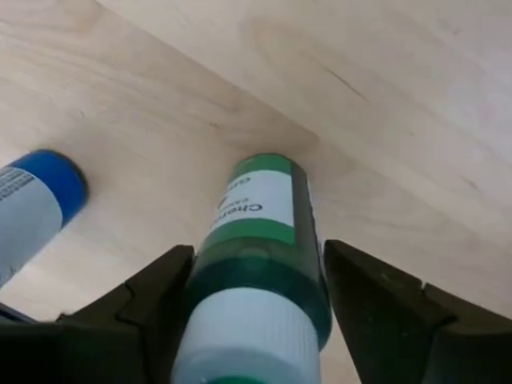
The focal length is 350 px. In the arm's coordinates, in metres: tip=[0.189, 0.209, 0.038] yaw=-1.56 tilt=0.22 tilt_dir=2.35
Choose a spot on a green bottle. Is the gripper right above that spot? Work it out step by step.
Green bottle: pixel (260, 230)
Going straight down, the gripper lands at: (269, 185)
Error right in the image ≈ 0.000 m
Error up in the image ≈ 0.020 m (measured in the arm's xy plane; from this camera angle, the point appears below the landing spot)
Image right, in the arm's axes = (cos(yaw), sin(yaw)) = (cos(-1.56), sin(-1.56)) = (0.011, -1.000)
Image up, in the arm's axes = (-sin(yaw), cos(yaw)) = (1.000, 0.011)
Move = error right * image right + error up * image up = 0.000 * (0.011, -1.000) + 0.020 * (1.000, 0.011) = (0.020, 0.000) m
New position = tip + move = (0.189, 0.209) + (0.020, 0.000) = (0.209, 0.209) m
Length of the move = sqrt(0.020^2 + 0.000^2) = 0.02000 m
Lined up (within 0.02 m)? 0.02000 >= 0.02, so no
